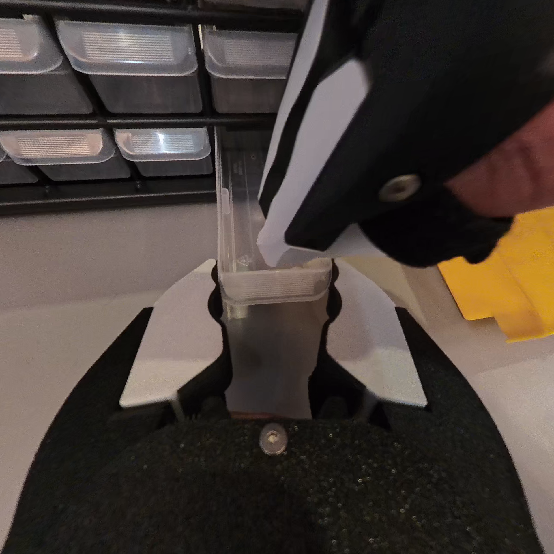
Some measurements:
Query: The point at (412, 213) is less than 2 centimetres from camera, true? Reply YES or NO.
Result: NO
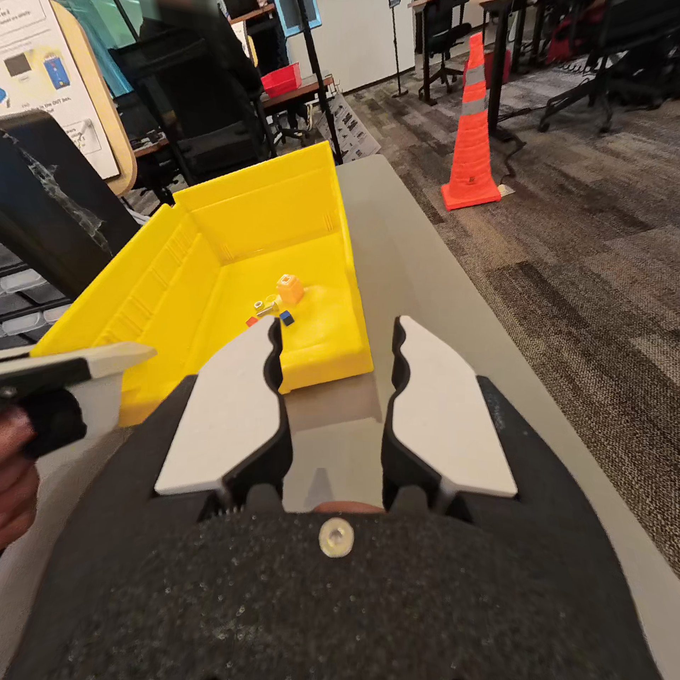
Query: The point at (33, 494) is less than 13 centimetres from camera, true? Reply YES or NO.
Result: NO
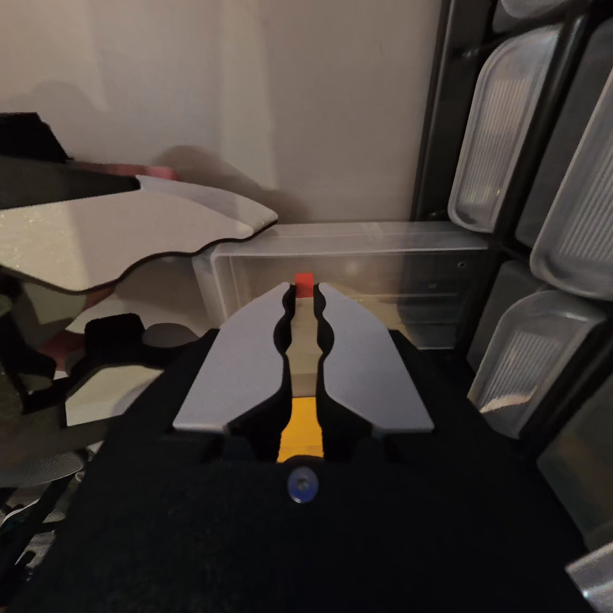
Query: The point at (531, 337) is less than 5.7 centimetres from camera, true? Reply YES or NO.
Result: NO
